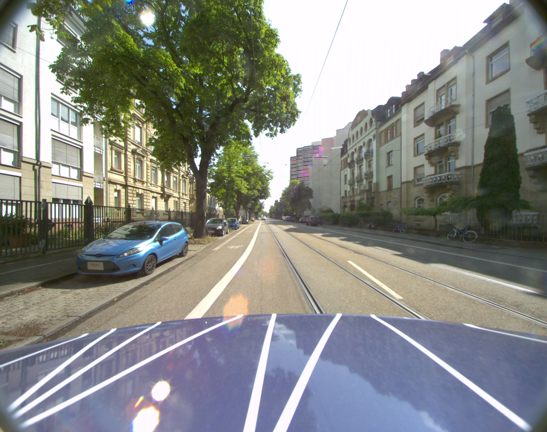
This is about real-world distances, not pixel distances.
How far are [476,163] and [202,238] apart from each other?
22801 millimetres

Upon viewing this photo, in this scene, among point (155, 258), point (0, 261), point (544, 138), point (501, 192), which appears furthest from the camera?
point (544, 138)

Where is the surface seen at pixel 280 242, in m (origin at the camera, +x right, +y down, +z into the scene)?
(0.38, 1.54, 12.13)

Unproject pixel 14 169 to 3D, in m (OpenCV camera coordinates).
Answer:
(-14.63, -2.71, 10.79)

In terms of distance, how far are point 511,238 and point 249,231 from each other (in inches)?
743

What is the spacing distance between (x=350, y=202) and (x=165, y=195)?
30.3 meters

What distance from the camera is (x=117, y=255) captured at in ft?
15.8

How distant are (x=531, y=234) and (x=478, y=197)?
5.38 m

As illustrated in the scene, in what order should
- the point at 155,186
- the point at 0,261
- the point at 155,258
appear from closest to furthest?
the point at 155,258 → the point at 0,261 → the point at 155,186

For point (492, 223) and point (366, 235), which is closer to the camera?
point (492, 223)

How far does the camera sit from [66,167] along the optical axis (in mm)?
13878

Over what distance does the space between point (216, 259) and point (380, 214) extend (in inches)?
906

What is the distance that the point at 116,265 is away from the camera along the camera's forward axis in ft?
15.4

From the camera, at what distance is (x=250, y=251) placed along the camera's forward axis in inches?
357

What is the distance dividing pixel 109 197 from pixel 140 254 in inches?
670

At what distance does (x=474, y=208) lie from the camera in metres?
11.8

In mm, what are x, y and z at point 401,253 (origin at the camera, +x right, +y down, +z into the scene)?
(5623, 1579, 8479)

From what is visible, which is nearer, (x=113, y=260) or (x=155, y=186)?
(x=113, y=260)

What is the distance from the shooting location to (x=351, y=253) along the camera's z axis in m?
8.69

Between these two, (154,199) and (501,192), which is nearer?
(501,192)

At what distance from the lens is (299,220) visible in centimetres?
5842

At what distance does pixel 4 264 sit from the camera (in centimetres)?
624

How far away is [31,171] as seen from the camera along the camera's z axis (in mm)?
11575
